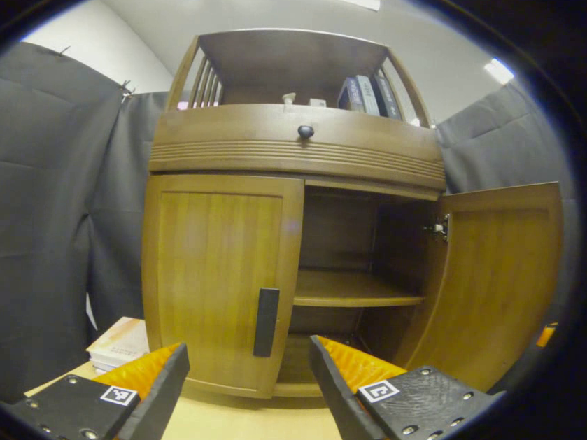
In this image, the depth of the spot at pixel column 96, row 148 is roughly 71.8 cm.
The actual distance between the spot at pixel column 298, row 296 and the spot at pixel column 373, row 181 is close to 27.3 cm.
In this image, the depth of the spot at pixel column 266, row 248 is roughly 36.5 cm.
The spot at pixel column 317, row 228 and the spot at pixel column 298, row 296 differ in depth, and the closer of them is the spot at pixel column 298, row 296.
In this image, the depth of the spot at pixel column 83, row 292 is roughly 59.6 cm.
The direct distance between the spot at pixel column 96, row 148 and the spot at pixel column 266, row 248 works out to 106.2 cm.
